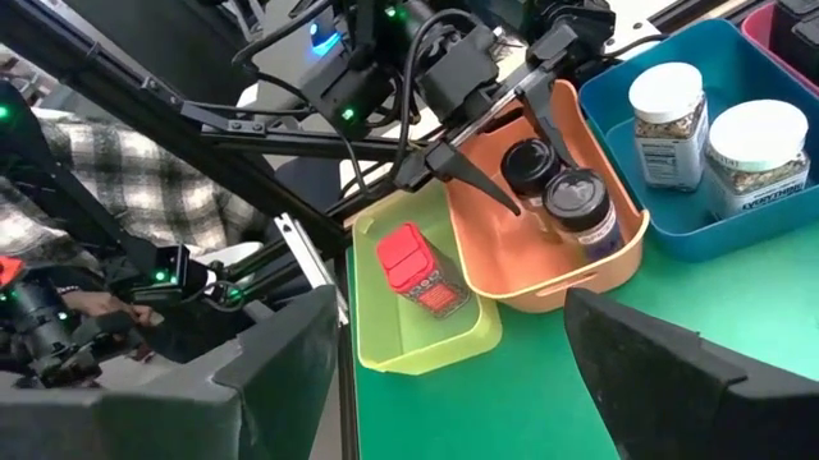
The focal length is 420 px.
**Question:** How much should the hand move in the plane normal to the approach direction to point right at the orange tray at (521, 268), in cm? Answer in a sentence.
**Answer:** The alignment correction needed for the orange tray at (521, 268) in gripper coordinates is 9.5 cm to the right and 12.1 cm down.

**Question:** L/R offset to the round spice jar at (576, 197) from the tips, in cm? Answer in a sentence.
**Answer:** Compared with the fingertips, the round spice jar at (576, 197) sits off to the side by 10.3 cm to the right.

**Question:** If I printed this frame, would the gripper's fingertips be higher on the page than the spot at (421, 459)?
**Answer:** Yep.

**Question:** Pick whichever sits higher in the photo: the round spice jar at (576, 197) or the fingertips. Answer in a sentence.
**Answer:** In the photo, the round spice jar at (576, 197) appears higher than the fingertips.

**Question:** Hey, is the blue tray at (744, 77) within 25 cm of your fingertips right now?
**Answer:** Nope

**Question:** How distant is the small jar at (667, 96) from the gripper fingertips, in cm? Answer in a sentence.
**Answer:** The separation between the fingertips and the small jar at (667, 96) measures 27.5 cm.

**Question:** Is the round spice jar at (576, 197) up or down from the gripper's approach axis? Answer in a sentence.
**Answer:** To aim directly at the round spice jar at (576, 197), the end effector must shift, in its own frame, down.

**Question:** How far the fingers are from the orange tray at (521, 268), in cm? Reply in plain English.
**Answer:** Straight-line range from the fingertips to the orange tray at (521, 268): 31.5 cm.

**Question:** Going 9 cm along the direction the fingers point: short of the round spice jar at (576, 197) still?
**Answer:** Yep

